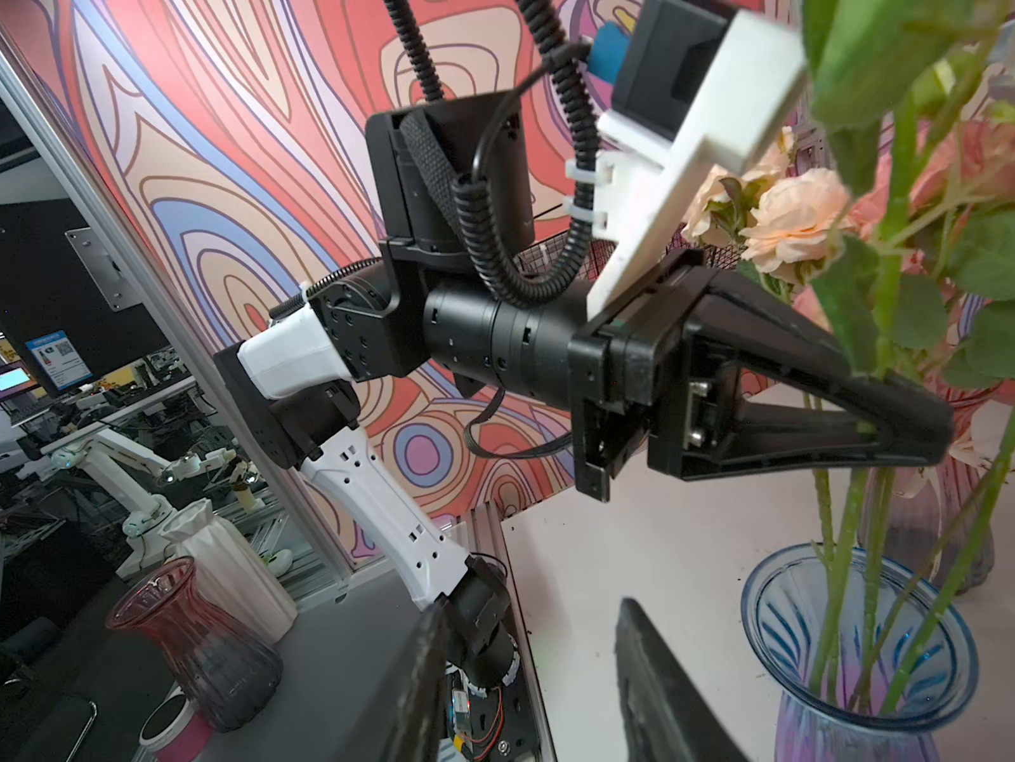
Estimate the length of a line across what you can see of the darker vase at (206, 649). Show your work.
Real size ≈ 22.8 cm
Edges: (139, 582), (263, 706)
Size in pixels = √((263 - 139)² + (706 - 582)²) = 175 px
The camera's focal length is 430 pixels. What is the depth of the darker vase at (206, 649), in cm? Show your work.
Depth = focal length × real size / size in pixels = 430 × 22.8 / 175 = 56.0 cm
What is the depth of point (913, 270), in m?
0.211
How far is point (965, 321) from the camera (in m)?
0.214
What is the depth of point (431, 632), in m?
0.082
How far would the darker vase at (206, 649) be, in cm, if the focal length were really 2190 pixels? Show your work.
Depth = focal length × real size / size in pixels = 2190 × 22.8 / 175 = 285.3 cm
